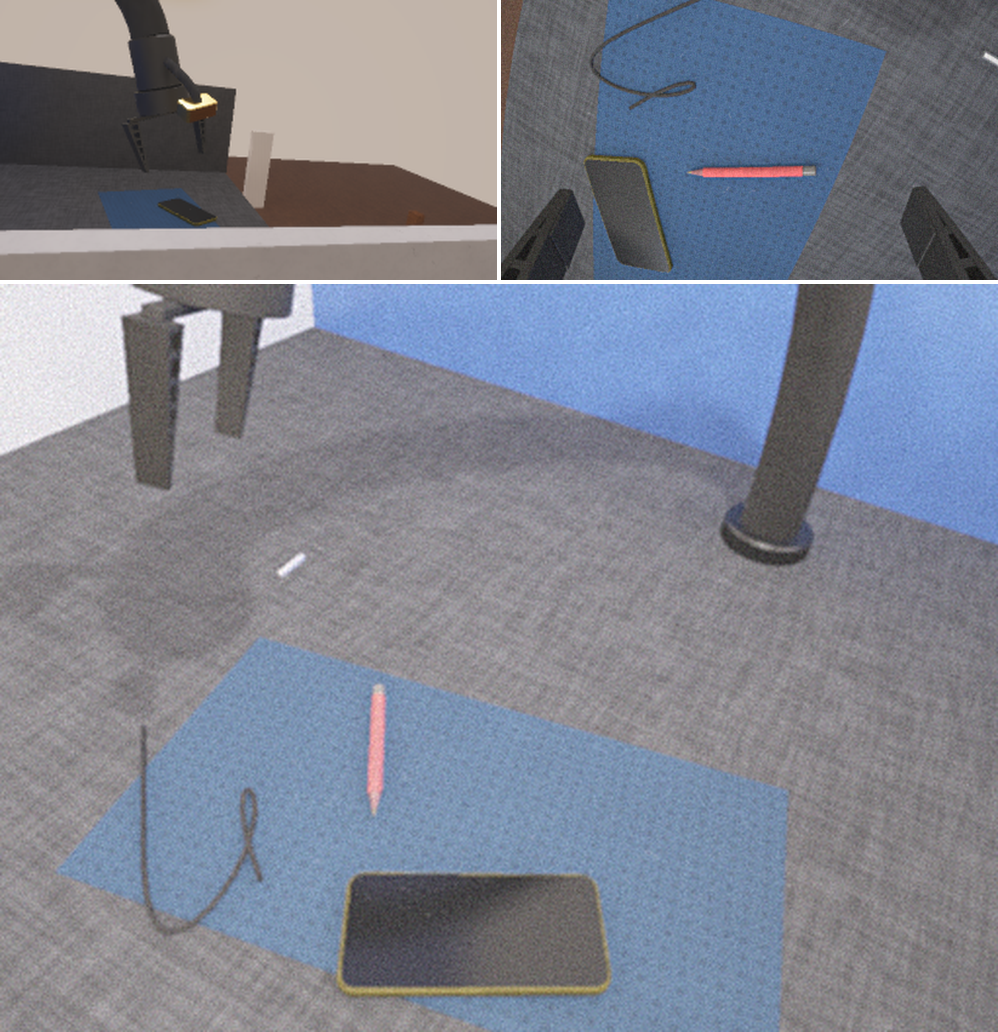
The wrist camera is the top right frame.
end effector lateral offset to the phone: Left: 11.3 cm.
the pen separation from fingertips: 21.2 cm.
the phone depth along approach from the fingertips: 18.4 cm.
